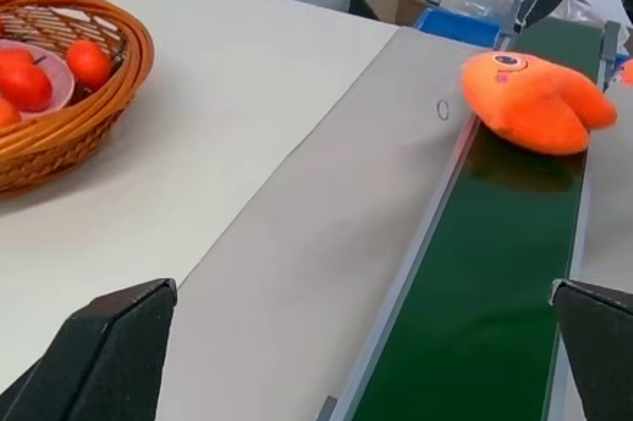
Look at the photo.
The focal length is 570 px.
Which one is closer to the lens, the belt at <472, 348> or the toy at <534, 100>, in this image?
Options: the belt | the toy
the belt
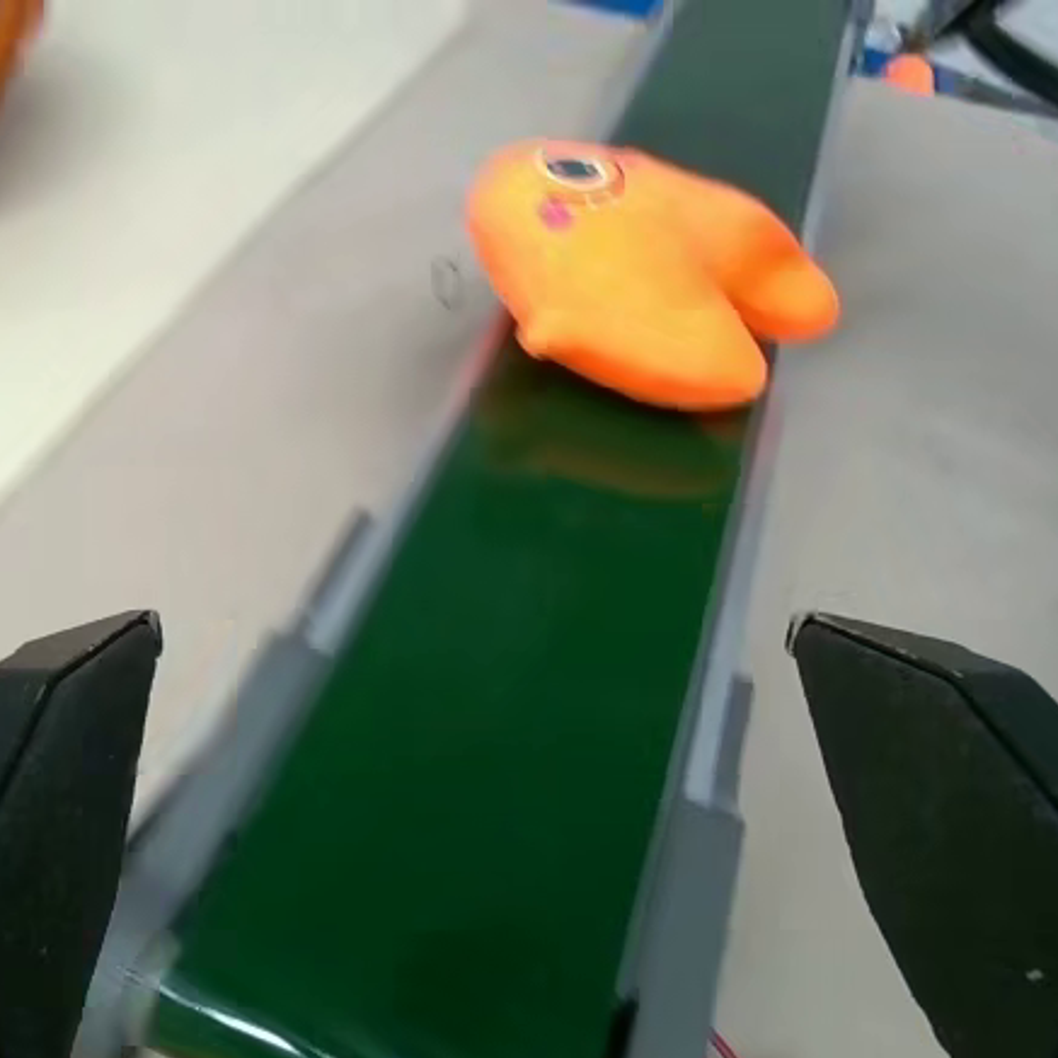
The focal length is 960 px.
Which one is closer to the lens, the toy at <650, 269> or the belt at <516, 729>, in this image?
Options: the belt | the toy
the belt
